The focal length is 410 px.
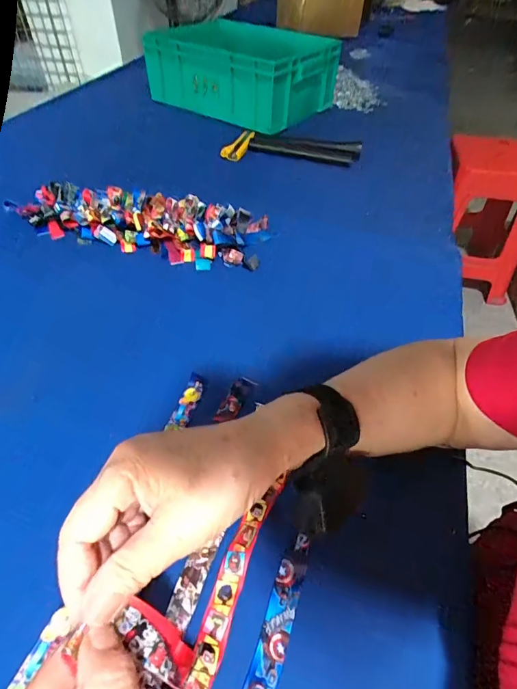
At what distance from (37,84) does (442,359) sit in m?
2.457

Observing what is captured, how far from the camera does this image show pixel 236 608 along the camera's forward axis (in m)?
0.304

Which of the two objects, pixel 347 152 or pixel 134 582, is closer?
pixel 134 582

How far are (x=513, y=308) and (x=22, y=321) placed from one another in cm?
174.0

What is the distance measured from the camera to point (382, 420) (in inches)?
12.09

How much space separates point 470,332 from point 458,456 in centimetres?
141.5

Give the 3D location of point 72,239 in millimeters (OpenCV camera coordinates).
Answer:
(-285, -160, 623)

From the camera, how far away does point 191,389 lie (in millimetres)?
440

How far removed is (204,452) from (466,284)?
64.74 inches

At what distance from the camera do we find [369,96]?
104.6cm

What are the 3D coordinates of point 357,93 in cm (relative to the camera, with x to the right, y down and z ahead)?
(24.9, -63.2, 102.4)

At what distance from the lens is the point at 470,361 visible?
0.324 meters

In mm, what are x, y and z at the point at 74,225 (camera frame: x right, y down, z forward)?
(-288, -187, 639)

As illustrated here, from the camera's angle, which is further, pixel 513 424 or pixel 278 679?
pixel 513 424

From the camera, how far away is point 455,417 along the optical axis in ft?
1.160

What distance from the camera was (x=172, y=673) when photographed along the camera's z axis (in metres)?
0.220

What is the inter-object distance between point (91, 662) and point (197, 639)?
0.412ft

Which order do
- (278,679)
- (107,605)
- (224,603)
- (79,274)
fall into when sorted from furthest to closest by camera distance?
(79,274) → (224,603) → (278,679) → (107,605)

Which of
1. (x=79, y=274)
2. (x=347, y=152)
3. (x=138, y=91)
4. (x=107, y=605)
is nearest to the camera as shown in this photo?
(x=107, y=605)

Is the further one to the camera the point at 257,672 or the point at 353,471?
the point at 353,471

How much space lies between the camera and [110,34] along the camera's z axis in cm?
164.7

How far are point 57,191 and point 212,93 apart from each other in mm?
480

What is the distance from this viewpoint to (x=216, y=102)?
3.145ft
